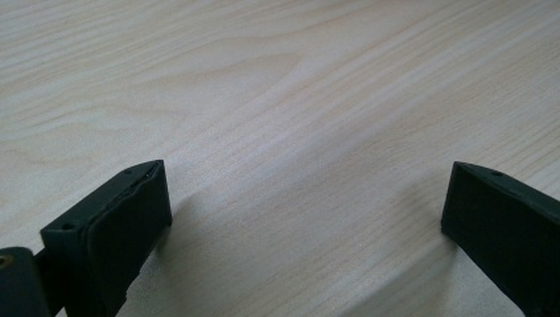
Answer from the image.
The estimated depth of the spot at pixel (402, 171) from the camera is 4 in.
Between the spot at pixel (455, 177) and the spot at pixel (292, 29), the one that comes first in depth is the spot at pixel (455, 177).
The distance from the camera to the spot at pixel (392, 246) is 4 in.
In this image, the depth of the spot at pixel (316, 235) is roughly 4 in.
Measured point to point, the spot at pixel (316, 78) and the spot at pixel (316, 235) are 3 in apart.
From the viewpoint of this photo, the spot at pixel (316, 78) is 5 in away.
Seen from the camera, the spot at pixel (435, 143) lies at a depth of 4 in.
